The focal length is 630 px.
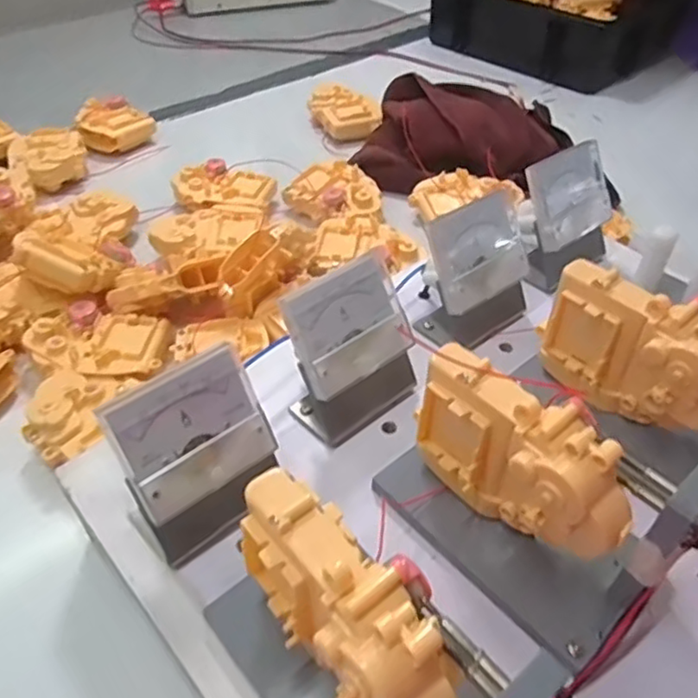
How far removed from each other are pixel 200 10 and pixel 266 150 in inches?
18.18

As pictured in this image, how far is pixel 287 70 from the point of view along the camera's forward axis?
89.1 cm

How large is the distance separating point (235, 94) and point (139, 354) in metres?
0.532

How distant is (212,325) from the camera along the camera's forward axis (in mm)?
456

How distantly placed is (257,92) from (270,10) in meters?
0.292

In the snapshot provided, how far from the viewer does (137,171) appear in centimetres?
69.7

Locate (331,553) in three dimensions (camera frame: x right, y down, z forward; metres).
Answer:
(-0.006, 0.067, 0.207)

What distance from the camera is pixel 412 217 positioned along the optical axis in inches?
24.08

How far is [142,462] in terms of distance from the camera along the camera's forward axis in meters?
0.262

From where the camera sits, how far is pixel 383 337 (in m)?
0.337

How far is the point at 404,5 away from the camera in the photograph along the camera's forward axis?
1.061 m

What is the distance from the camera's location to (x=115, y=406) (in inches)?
9.92

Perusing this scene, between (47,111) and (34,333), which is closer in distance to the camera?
(34,333)

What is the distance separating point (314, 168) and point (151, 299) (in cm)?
23.7

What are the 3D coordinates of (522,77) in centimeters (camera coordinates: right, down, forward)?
(23.6, -37.1, 86.1)

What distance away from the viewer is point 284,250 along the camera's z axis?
1.552ft

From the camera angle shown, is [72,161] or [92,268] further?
[72,161]

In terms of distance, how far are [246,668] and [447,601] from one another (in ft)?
0.293

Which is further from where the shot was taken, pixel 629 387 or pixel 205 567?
pixel 629 387

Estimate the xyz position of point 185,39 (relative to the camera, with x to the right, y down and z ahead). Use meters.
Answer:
(-0.250, -0.472, 0.961)

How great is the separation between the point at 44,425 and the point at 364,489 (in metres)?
0.204

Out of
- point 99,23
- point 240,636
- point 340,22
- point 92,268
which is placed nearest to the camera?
point 240,636

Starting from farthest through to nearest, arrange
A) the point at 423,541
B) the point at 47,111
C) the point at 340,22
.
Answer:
the point at 340,22 > the point at 47,111 > the point at 423,541
